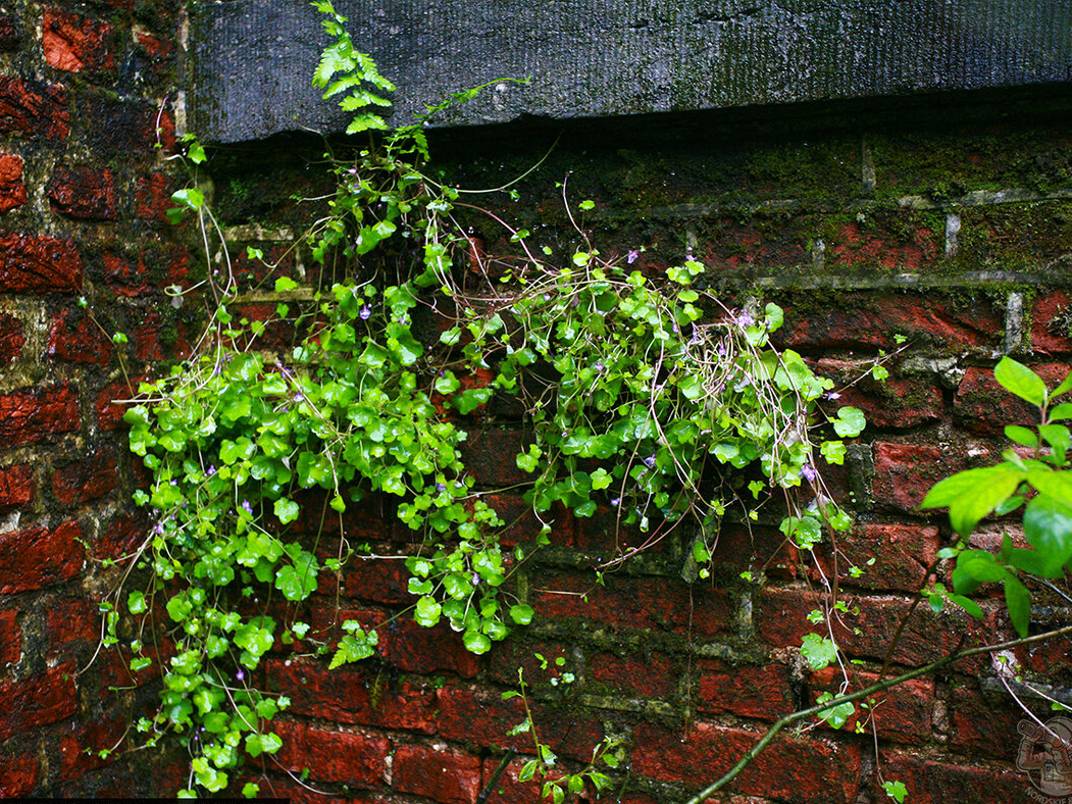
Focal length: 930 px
[INFO] the red brick located at (767, 768) real-world length: 212 mm
[INFO] shallower of the green leaf located at (973, 495) and the red brick located at (767, 768): The green leaf
